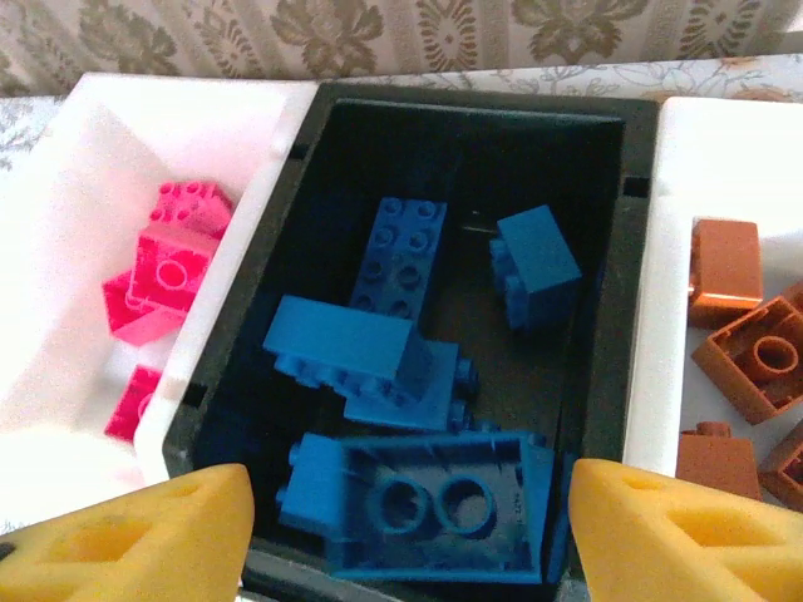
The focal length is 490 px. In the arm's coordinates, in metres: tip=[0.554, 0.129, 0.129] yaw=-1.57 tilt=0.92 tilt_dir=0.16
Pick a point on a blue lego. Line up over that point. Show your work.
Blue lego: pixel (536, 272)
Spot straight below the gripper: (453, 510)
Error right in the picture ≈ 0.035 m
Error up in the picture ≈ 0.075 m
Picture right, in the arm's axes = (cos(yaw), sin(yaw)) = (cos(-1.57), sin(-1.57)) = (0.001, -1.000)
Picture up, in the arm's axes = (-sin(yaw), cos(yaw)) = (1.000, 0.001)
Move = error right · picture right + error up · picture up = 0.035 · (0.001, -1.000) + 0.075 · (1.000, 0.001) = (0.075, -0.035) m
Goal = tip + move = (0.554, 0.129) + (0.075, -0.035) = (0.629, 0.094) m
Length of the move = √(0.075² + (-0.035)²) = 0.083 m
Lined up already (within 0.02 m)? 0.083 ≥ 0.02, so no
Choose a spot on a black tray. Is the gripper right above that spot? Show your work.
Black tray: pixel (494, 156)
Spot straight below the gripper: (453, 510)
Error right in the picture ≈ 0.025 m
Error up in the picture ≈ 0.120 m
Picture right, in the arm's axes = (cos(yaw), sin(yaw)) = (cos(-1.57), sin(-1.57)) = (0.001, -1.000)
Picture up, in the arm's axes = (-sin(yaw), cos(yaw)) = (1.000, 0.001)
Move = error right · picture right + error up · picture up = 0.025 · (0.001, -1.000) + 0.120 · (1.000, 0.001) = (0.120, -0.025) m
Goal = tip + move = (0.554, 0.129) + (0.120, -0.025) = (0.674, 0.104) m
Length of the move = √(0.120² + (-0.025)²) = 0.123 m
Lined up (within 0.02 m)? 0.123 ≥ 0.02, so no
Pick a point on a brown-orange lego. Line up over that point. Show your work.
Brown-orange lego: pixel (725, 287)
Spot straight below the gripper: (453, 510)
Error right in the picture ≈ 0.099 m
Error up in the picture ≈ 0.069 m
Picture right, in the arm's axes = (cos(yaw), sin(yaw)) = (cos(-1.57), sin(-1.57)) = (0.001, -1.000)
Picture up, in the arm's axes = (-sin(yaw), cos(yaw)) = (1.000, 0.001)
Move = error right · picture right + error up · picture up = 0.099 · (0.001, -1.000) + 0.069 · (1.000, 0.001) = (0.069, -0.099) m
Goal = tip + move = (0.554, 0.129) + (0.069, -0.099) = (0.623, 0.030) m
Length of the move = √(0.069² + (-0.099)²) = 0.121 m
Lined up already (within 0.02 m)? 0.121 ≥ 0.02, so no
